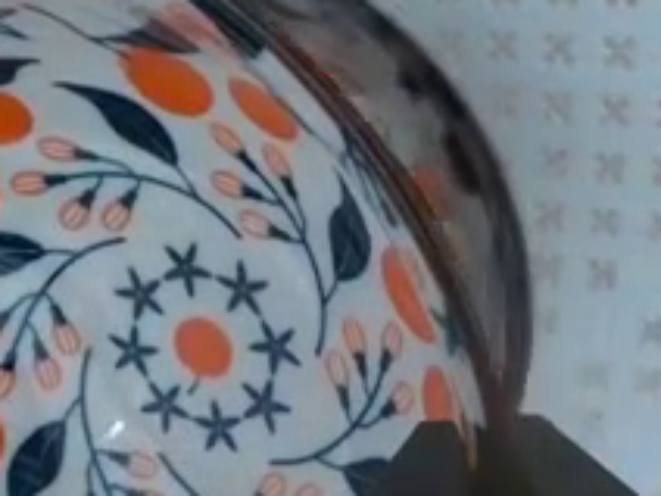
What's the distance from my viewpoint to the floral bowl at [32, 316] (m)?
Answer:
0.164 m
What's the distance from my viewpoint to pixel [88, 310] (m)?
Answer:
0.162 m
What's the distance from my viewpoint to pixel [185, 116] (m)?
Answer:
0.144 m
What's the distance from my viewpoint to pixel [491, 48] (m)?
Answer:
0.203 m
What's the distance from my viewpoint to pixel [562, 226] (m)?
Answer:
0.207 m
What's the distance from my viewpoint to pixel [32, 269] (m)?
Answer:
0.163 m
